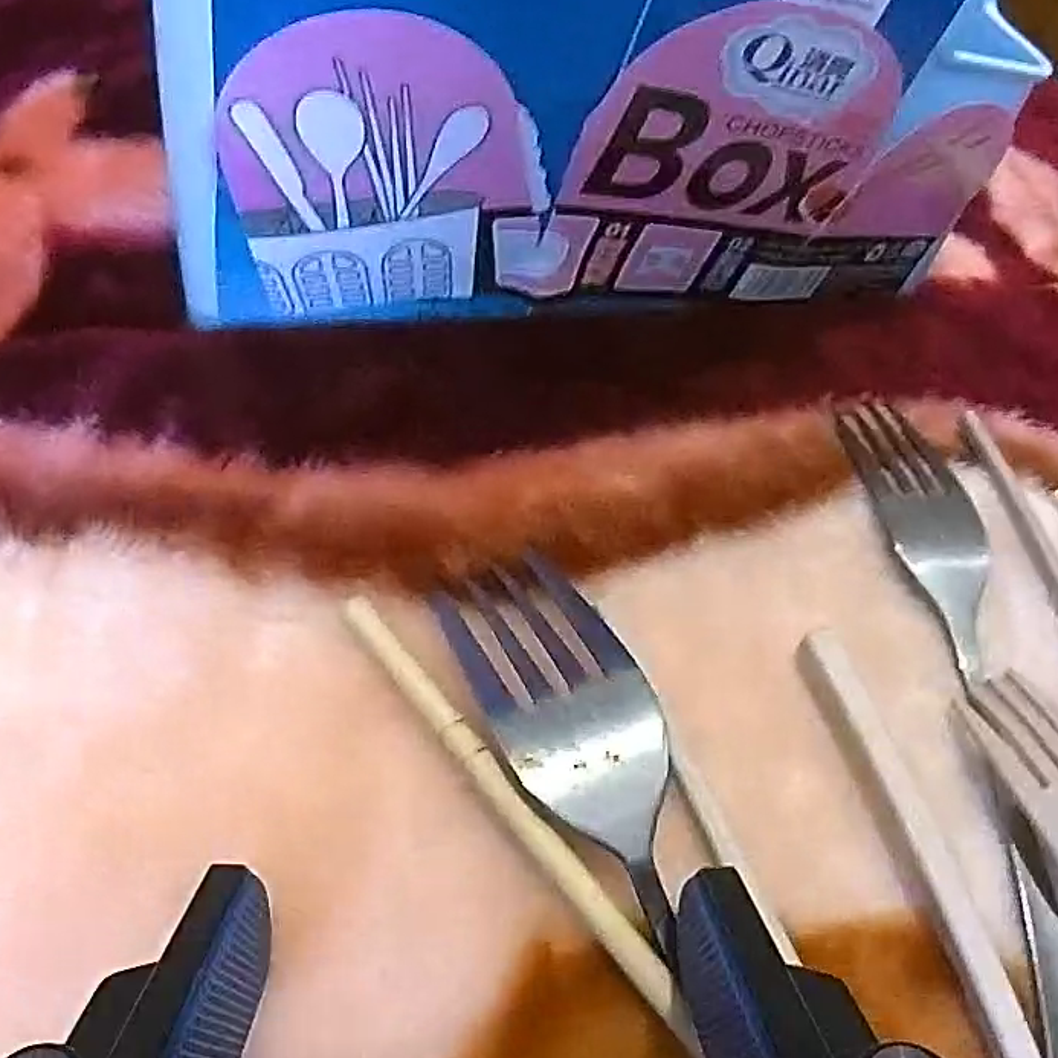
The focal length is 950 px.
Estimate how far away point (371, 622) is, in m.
0.147
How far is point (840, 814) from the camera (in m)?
0.142
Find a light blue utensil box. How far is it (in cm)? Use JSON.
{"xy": [580, 55], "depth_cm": 12.7}
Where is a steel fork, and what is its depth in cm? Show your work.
Position in the image: (580, 728)
Opposite edges: (524, 791), (664, 721)
Apparent span = √((664 - 524)² + (791 - 721)²) = 157 px
Actual span ≈ 2.3 cm
Depth = focal length × actual span / apparent span = 950 × 2.3 / 157 = 13.9 cm
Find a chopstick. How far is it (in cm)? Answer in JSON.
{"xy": [503, 791], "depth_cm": 13.6}
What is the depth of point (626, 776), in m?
0.130
